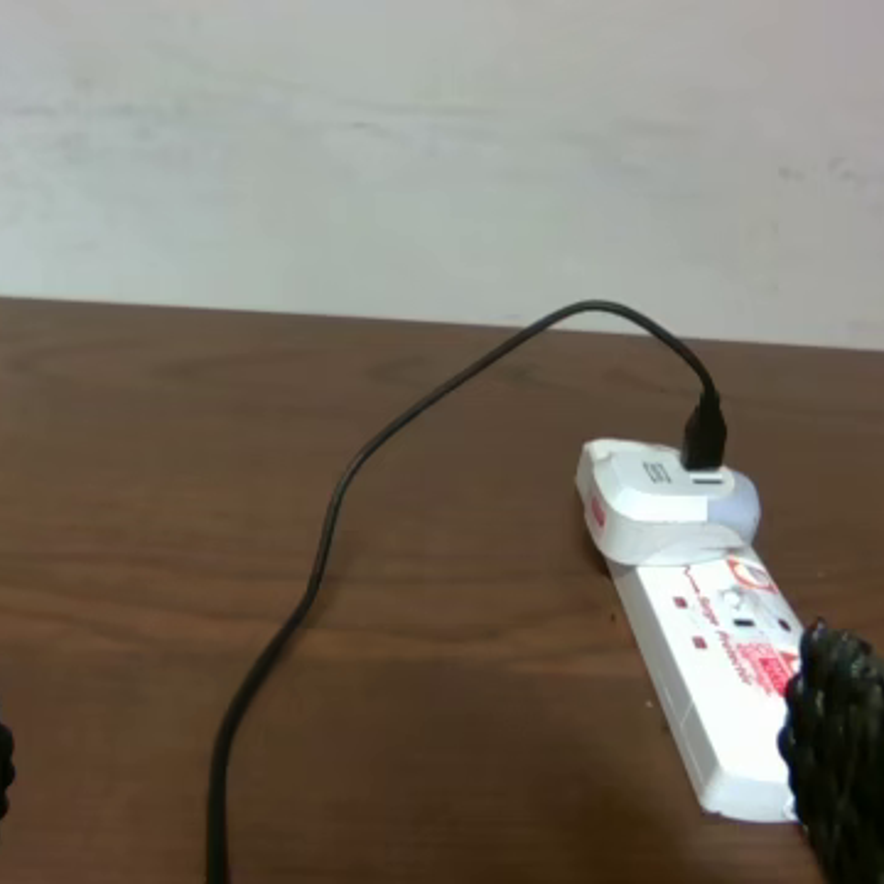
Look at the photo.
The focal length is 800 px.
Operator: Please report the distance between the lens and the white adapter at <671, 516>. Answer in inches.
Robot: It's roughly 13.0in from the lens.
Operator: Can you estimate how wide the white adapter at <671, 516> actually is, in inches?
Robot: Around 2.4in, I'd say.
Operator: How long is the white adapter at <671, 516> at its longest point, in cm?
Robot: I'd put the white adapter at <671, 516> at 15.2cm.
